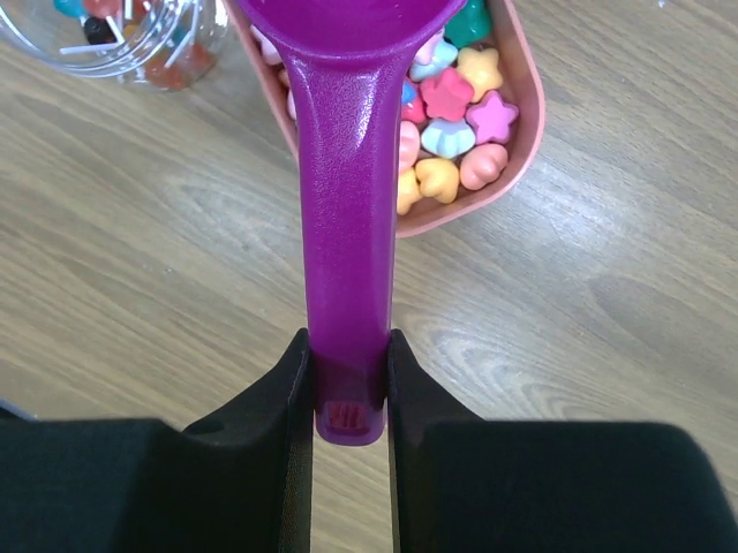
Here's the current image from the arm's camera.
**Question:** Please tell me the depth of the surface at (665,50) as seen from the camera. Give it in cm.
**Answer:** 20.7 cm

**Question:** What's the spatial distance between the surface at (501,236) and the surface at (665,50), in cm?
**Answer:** 11.3 cm

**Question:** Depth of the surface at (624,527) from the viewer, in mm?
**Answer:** 30 mm

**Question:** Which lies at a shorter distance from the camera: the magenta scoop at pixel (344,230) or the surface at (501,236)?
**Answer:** the magenta scoop at pixel (344,230)

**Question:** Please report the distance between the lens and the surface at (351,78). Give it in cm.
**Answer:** 9.0 cm

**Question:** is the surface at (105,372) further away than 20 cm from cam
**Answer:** yes

